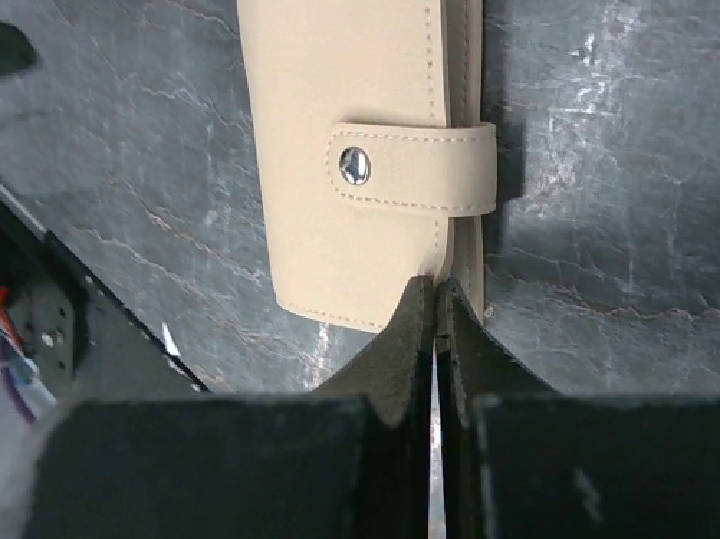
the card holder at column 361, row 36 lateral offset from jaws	Left: 1.8 centimeters.
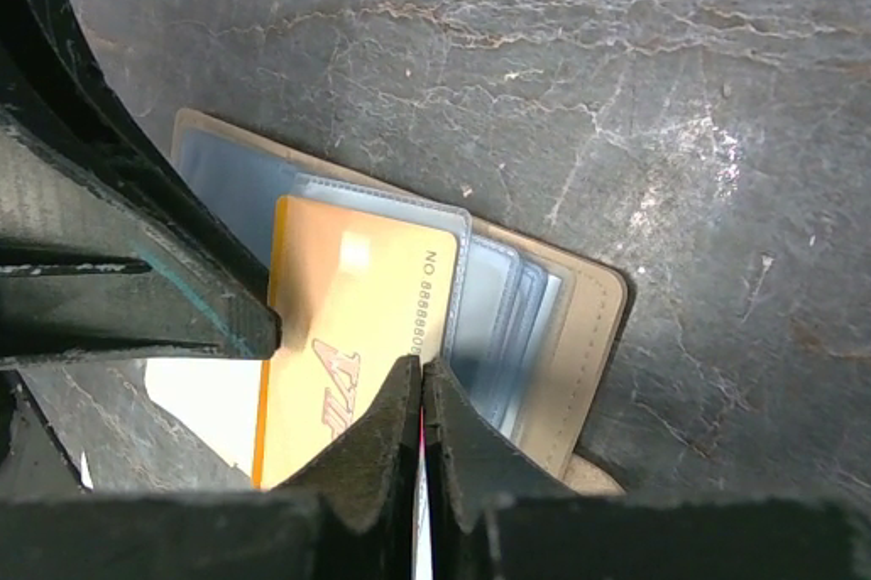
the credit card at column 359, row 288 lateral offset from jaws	Left: 1.5 centimeters.
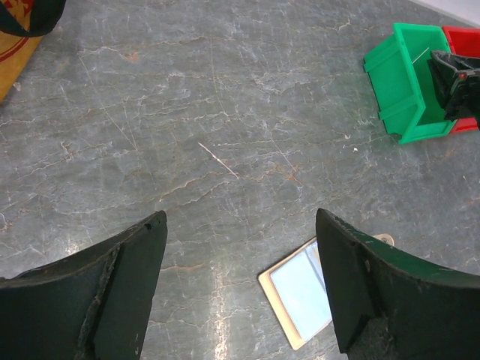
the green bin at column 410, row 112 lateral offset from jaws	Right: 26.1 centimeters.
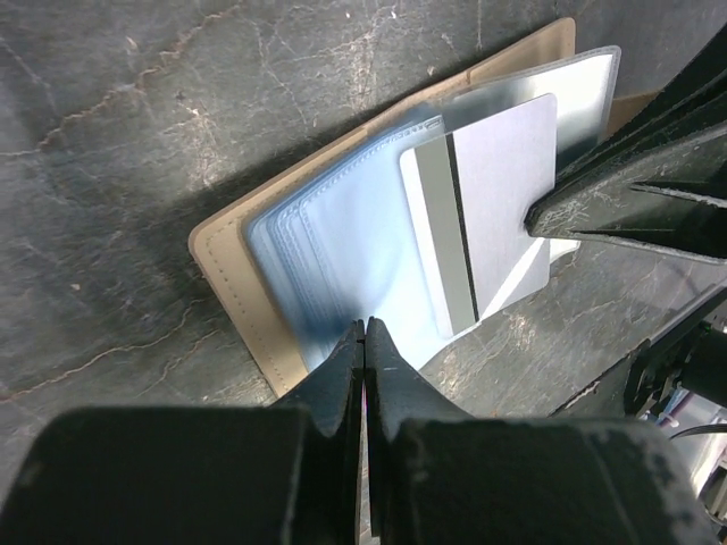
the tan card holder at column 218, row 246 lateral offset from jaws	Left: 3.7 centimeters.
